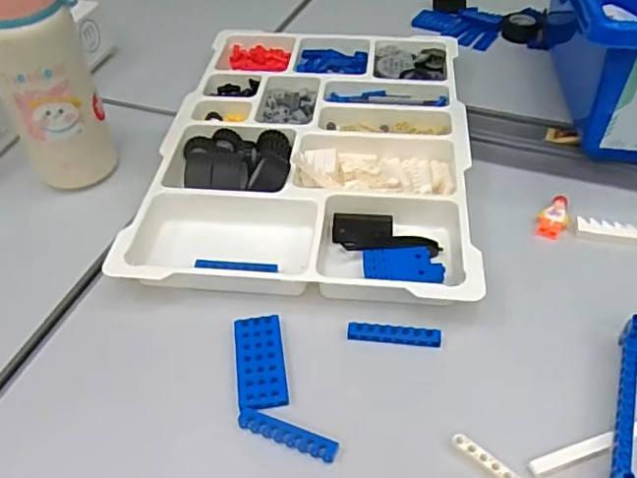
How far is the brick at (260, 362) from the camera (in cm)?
38.9
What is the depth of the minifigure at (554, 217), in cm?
47.7
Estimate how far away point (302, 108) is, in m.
0.517
